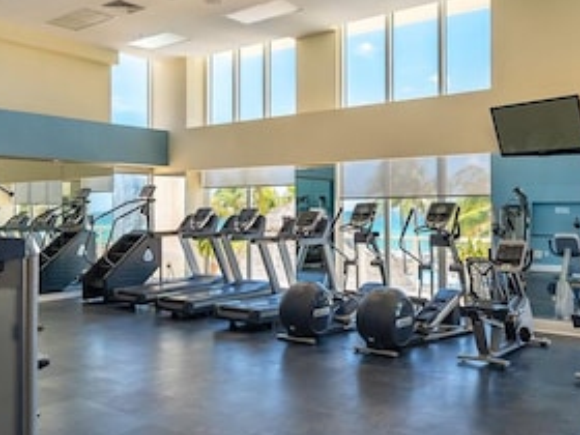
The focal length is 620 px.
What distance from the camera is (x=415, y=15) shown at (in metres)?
9.67

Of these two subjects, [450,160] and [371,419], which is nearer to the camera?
[371,419]

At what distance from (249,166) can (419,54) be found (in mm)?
3783

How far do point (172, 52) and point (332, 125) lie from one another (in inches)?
150

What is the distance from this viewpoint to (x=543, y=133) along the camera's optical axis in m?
7.25

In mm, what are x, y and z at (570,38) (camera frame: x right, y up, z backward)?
(3514, 2264, -7643)

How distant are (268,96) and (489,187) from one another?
15.6ft

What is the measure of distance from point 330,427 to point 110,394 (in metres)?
1.98

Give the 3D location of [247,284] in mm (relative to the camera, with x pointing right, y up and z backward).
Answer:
(-739, -1118, -10720)

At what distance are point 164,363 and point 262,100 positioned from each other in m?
6.68

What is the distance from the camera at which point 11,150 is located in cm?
995

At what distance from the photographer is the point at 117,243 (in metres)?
10.9

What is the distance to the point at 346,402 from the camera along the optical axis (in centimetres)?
515

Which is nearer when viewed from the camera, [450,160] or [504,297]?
[504,297]

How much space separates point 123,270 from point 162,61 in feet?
16.0

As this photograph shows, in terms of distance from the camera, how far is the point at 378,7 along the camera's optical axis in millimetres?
9231

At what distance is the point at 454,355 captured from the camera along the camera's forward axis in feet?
22.3

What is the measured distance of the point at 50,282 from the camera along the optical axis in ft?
36.0

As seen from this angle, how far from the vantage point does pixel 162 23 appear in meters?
9.76

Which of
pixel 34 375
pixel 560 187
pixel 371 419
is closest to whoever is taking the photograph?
pixel 34 375

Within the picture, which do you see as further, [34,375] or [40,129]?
[40,129]

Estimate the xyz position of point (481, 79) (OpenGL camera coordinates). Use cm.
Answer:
(278, 202, -888)

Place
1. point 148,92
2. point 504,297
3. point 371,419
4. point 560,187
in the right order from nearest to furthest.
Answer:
1. point 371,419
2. point 504,297
3. point 560,187
4. point 148,92
